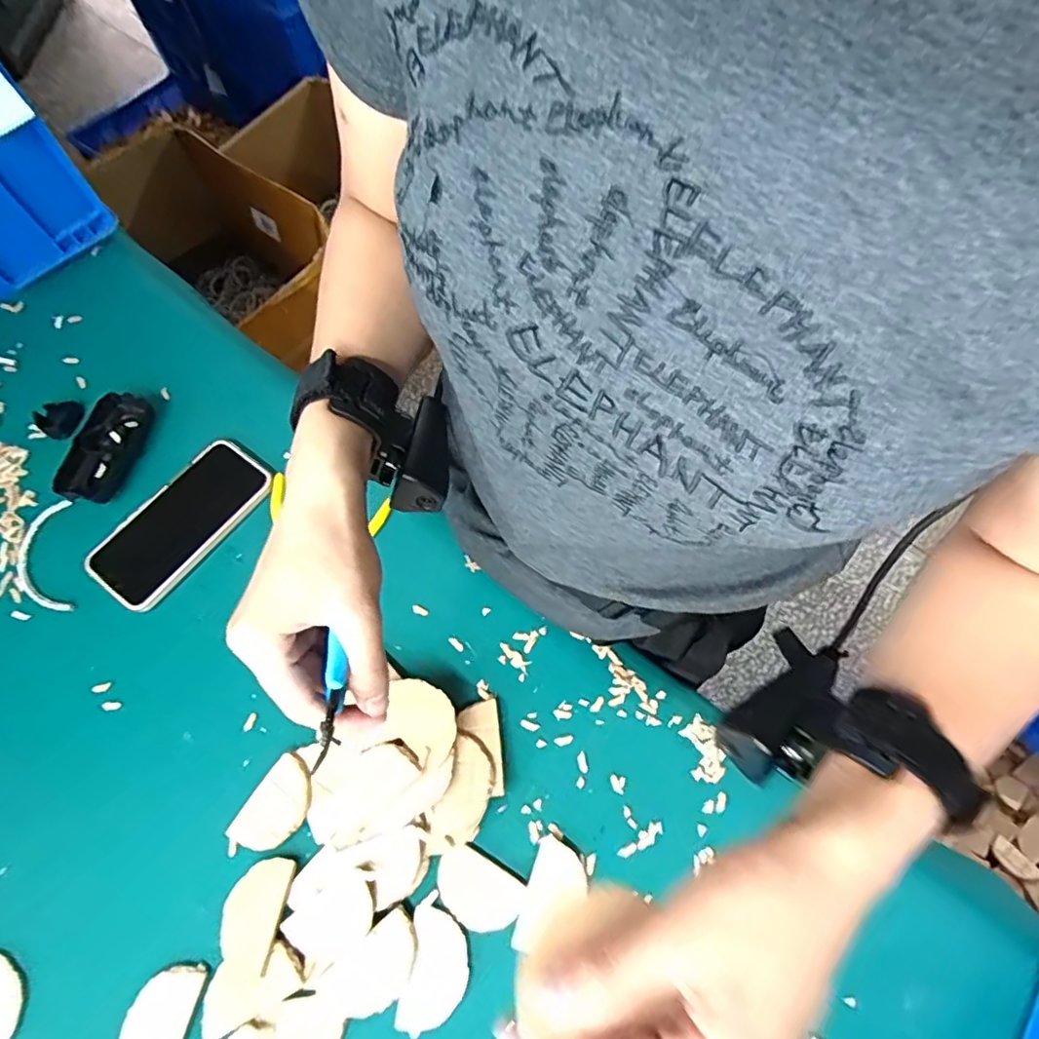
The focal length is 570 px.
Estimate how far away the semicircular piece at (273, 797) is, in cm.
43.9
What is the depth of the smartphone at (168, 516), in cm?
52.8
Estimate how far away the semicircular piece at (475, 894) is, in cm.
41.5
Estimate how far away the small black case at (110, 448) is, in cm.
55.1
